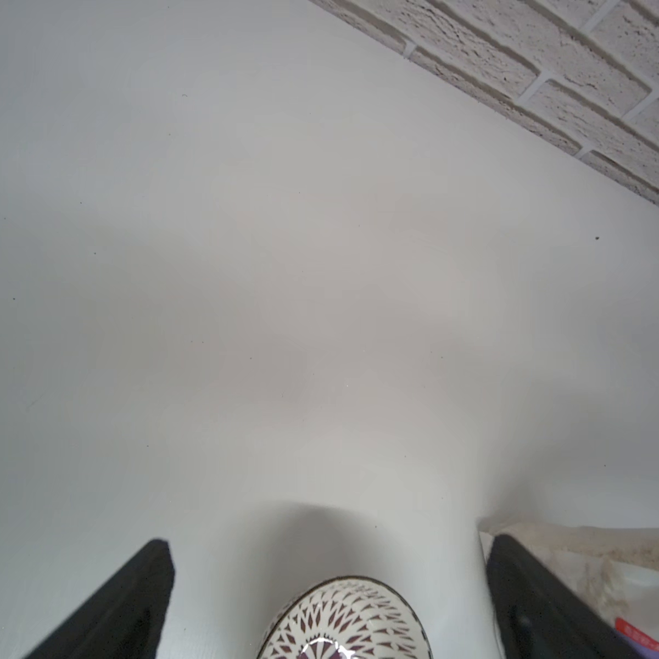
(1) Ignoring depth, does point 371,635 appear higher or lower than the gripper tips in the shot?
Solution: lower
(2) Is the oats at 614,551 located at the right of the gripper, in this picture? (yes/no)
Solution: yes
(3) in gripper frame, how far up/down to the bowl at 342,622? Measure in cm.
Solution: 16.9 down
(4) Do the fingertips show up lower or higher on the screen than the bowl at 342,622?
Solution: higher
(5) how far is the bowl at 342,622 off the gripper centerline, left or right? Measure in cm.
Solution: 0.5 right
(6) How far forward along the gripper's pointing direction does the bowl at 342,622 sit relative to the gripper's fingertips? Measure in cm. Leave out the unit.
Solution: 7.0
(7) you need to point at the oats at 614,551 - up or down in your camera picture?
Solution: down
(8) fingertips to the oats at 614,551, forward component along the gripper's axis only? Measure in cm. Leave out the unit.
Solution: 9.4
